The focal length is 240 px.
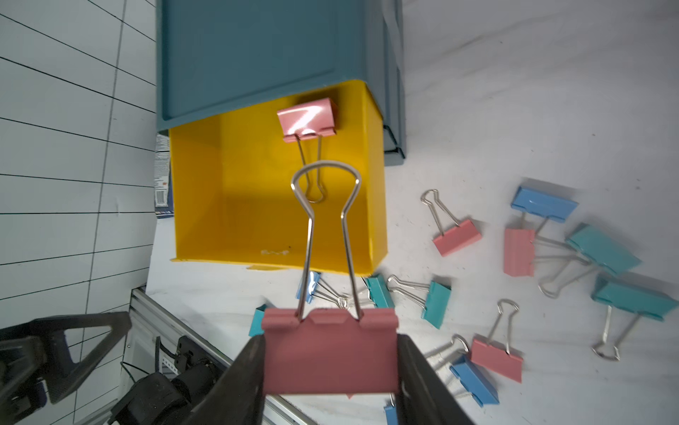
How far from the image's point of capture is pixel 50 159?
419 millimetres

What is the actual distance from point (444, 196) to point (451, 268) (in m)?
0.089

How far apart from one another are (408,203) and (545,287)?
17.6 cm

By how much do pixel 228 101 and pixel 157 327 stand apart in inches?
23.81

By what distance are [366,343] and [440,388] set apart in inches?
0.96

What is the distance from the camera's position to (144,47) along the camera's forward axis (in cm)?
50.1

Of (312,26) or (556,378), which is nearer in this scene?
(312,26)

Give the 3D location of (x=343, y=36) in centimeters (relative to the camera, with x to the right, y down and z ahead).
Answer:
(0.7, -9.3, 13.5)

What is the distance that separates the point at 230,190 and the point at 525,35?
382 mm

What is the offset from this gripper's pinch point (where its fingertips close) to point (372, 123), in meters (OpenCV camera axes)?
(0.027, -0.105, 0.060)

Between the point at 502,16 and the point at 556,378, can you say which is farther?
the point at 502,16

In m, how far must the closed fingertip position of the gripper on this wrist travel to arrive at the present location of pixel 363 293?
0.274

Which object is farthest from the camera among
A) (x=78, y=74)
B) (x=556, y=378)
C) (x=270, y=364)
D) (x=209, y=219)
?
(x=78, y=74)

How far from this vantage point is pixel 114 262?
550 mm

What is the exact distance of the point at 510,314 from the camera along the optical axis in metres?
0.284

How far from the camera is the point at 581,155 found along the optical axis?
10.23 inches

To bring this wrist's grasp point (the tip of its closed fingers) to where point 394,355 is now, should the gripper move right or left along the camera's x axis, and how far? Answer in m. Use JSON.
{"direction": "right", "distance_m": 0.021}

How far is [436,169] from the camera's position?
1.043 feet

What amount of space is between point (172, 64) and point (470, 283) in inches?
15.08

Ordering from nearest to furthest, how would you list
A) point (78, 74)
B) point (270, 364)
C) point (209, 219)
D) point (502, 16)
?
1. point (270, 364)
2. point (209, 219)
3. point (502, 16)
4. point (78, 74)

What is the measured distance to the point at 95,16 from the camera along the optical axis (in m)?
0.425

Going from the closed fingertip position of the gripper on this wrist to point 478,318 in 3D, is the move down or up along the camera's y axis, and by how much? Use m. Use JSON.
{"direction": "down", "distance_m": 0.073}

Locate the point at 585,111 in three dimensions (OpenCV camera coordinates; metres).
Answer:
(0.278, -0.103, 0.258)

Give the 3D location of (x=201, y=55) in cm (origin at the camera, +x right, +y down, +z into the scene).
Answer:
(-10.0, -11.4, 18.4)

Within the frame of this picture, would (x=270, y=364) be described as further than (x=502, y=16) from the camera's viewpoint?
No

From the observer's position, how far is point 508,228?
28.5 cm

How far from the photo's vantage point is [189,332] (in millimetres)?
513
